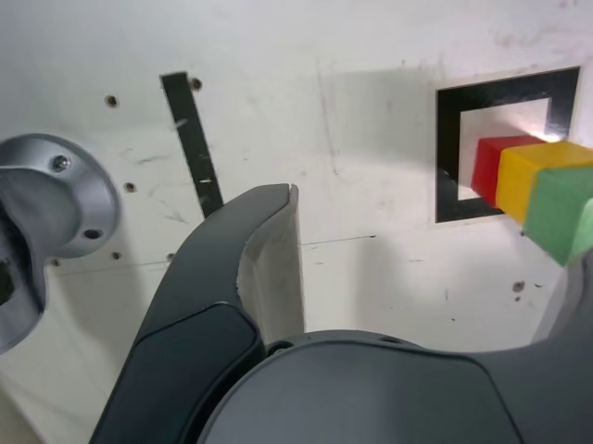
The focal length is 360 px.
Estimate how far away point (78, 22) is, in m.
0.24
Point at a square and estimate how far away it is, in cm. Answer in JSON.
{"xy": [554, 85], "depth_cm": 25.3}
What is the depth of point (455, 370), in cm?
5.5
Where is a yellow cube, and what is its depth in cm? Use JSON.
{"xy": [522, 162], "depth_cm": 21.5}
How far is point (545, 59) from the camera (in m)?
0.25
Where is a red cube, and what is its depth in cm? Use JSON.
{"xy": [485, 179], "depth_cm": 26.5}
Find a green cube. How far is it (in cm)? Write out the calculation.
Pixel: (559, 224)
Edges: (558, 168), (558, 262)
Apparent span = 262 - 168 = 94 px
True span: about 5.0 cm
Distance from the camera = focal length * true span / apparent span = 360 * 5.0 / 94 = 19.1 cm
